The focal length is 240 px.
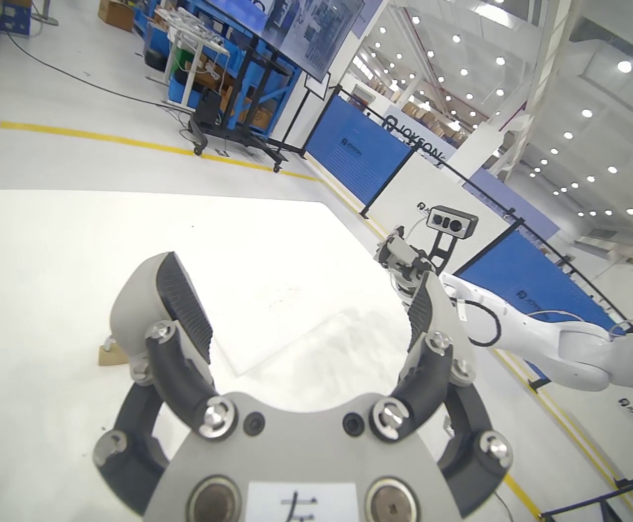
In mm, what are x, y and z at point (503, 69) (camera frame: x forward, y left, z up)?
(4140, -3776, 3700)

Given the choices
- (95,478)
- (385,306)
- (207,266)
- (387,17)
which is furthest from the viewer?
(387,17)

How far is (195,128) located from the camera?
203.4 centimetres

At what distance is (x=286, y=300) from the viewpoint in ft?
1.50

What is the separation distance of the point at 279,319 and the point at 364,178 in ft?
10.45

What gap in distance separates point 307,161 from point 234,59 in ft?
5.43

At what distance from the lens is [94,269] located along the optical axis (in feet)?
0.96

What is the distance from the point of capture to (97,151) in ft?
4.60

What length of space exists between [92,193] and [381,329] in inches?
25.28

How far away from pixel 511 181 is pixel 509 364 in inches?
205.25

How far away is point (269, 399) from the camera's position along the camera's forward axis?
318 millimetres

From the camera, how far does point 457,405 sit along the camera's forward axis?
0.08 metres

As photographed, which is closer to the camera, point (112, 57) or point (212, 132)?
point (212, 132)

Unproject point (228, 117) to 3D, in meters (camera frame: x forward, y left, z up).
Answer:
(2.336, 0.803, 1.456)

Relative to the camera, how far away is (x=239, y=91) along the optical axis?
2150 mm

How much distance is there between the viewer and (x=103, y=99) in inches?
71.34

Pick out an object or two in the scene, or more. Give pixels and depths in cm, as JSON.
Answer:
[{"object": "lock", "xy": [104, 354], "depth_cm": 22.6}]

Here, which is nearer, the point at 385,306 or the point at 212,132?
the point at 385,306
